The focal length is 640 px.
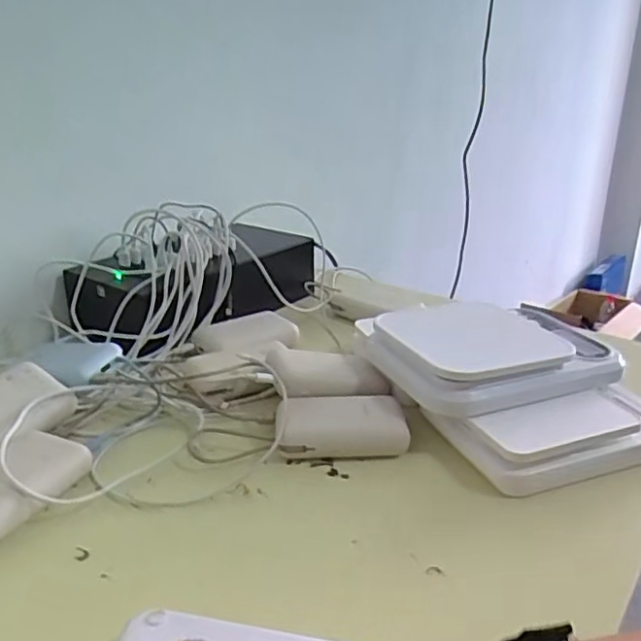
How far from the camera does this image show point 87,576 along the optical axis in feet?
1.275

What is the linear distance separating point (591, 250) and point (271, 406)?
227.3cm

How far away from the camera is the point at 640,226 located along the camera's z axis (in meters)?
2.633

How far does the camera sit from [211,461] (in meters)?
0.480

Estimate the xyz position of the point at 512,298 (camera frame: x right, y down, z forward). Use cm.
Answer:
(70.0, -8.0, 232.1)

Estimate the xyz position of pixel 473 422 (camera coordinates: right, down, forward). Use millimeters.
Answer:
(115, 77, 479)

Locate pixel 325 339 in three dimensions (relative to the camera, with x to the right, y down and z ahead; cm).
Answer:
(0.6, 2.1, 71.8)

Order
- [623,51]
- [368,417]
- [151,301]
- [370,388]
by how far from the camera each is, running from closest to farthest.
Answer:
1. [368,417]
2. [370,388]
3. [151,301]
4. [623,51]

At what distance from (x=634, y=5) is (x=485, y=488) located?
224.5cm

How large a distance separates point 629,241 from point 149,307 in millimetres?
2500

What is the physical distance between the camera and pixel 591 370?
531mm

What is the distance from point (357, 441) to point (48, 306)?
37.2cm

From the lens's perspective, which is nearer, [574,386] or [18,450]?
[18,450]

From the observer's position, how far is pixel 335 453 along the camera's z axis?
1.608 ft

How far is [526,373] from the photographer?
1.634 feet

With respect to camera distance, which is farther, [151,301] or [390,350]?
[151,301]

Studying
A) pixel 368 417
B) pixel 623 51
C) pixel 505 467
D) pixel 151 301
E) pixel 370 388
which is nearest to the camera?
pixel 505 467

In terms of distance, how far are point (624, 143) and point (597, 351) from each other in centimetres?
211.6

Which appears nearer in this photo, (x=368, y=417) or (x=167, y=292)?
(x=368, y=417)

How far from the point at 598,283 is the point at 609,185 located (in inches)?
15.56

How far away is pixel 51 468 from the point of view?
0.462 metres

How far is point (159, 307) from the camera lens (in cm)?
64.0

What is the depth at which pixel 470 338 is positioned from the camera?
56.5 cm
